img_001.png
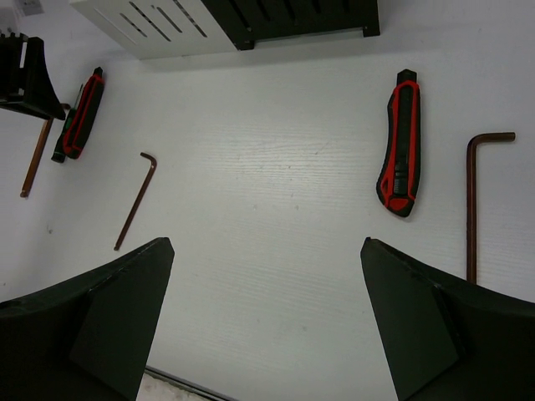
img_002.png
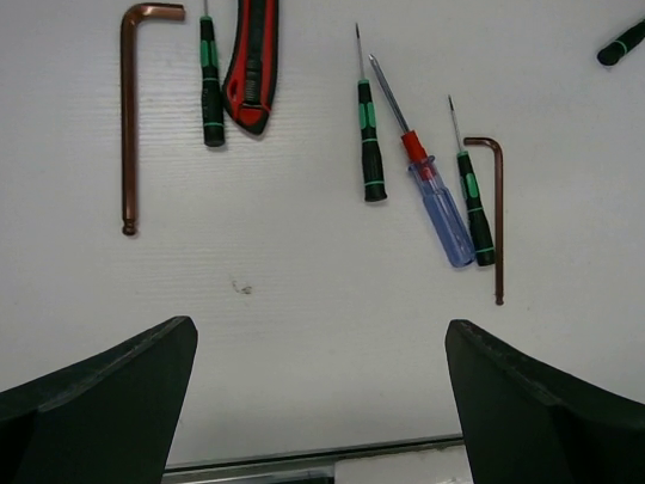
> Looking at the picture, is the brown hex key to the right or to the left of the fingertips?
Left.
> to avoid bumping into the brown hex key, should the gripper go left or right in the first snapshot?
Left.
